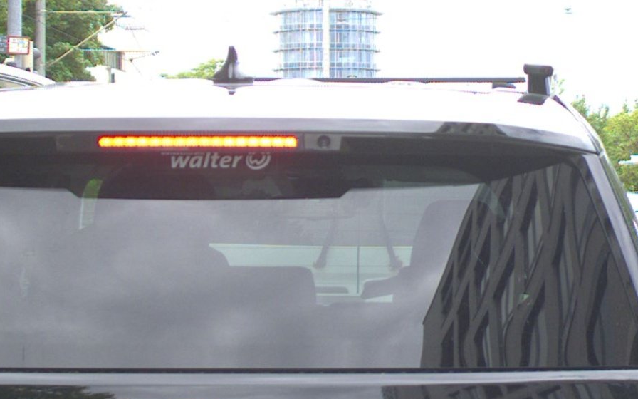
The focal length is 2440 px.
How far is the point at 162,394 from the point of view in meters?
3.78

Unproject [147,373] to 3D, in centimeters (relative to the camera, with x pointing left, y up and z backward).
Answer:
(26, -27, -376)

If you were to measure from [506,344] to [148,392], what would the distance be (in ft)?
1.93

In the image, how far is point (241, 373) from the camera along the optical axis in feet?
12.5

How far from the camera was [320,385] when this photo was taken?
373 centimetres

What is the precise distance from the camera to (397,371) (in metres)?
3.75

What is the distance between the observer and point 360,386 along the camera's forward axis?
12.3 ft

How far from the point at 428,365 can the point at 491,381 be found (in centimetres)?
19

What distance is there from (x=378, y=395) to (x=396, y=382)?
0.26ft

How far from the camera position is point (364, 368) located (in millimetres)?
3848

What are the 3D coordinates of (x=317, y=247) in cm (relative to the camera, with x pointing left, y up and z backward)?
(0, -7, -378)

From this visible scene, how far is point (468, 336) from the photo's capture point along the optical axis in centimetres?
392

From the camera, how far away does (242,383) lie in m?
3.81

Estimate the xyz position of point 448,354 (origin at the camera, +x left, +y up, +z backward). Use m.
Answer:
(-0.21, -0.24, -3.86)

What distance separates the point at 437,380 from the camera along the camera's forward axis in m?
3.71
